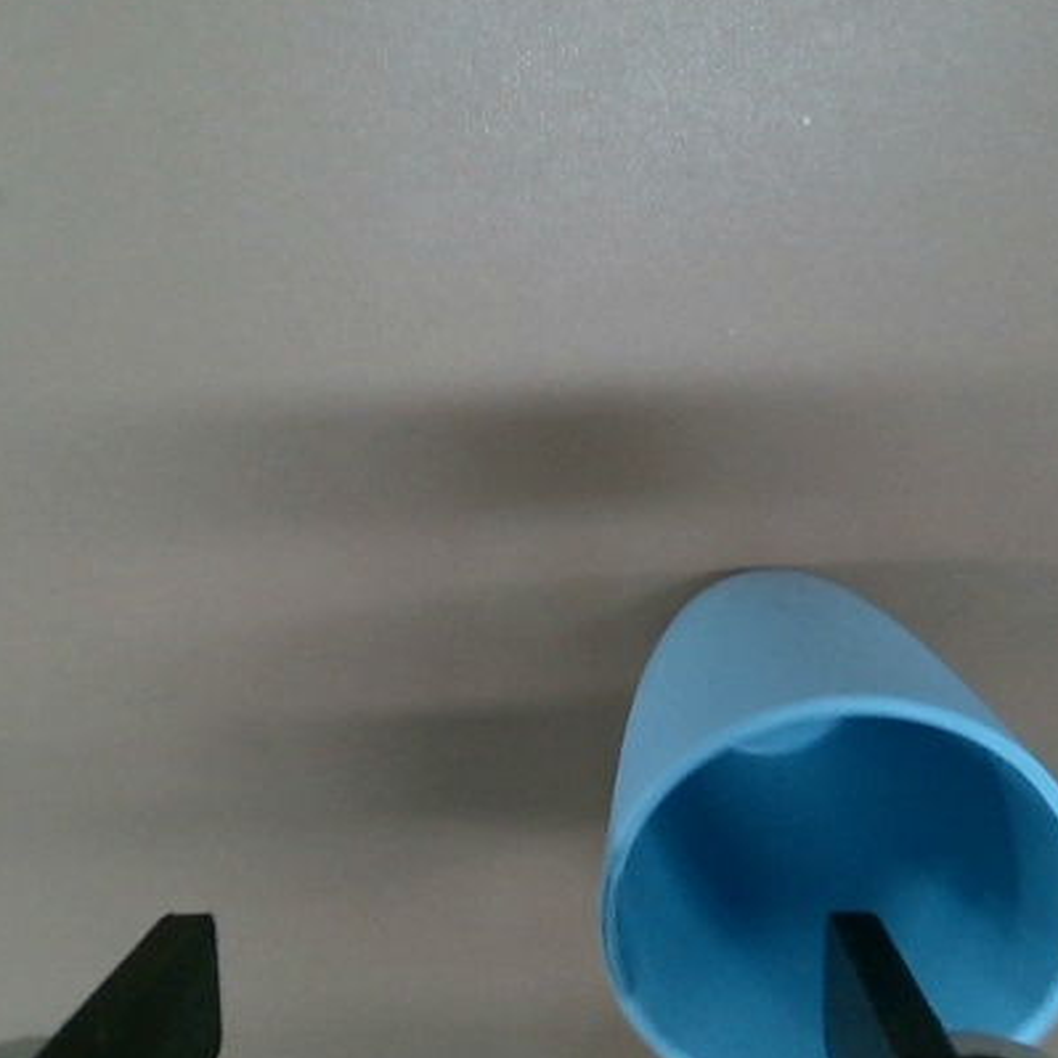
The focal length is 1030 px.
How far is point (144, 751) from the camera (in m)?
0.275
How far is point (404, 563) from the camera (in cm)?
25.6
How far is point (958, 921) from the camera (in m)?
0.205
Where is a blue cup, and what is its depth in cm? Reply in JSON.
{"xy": [812, 772], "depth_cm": 26.0}
